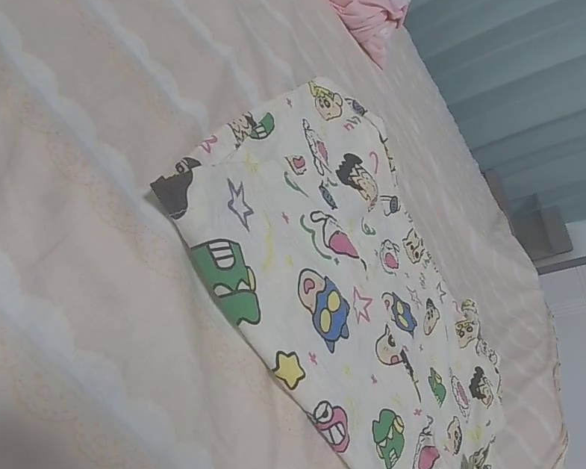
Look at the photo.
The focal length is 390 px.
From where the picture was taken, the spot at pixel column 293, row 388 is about 19.8 cm away.
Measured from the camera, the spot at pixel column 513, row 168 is 168.9 cm away.
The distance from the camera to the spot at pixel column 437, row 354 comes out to 42.4 cm.
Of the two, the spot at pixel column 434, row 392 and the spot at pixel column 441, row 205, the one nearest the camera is the spot at pixel column 434, row 392.
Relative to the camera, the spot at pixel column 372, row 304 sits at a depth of 29.3 cm.
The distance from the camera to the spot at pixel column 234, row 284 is 18.7 cm.
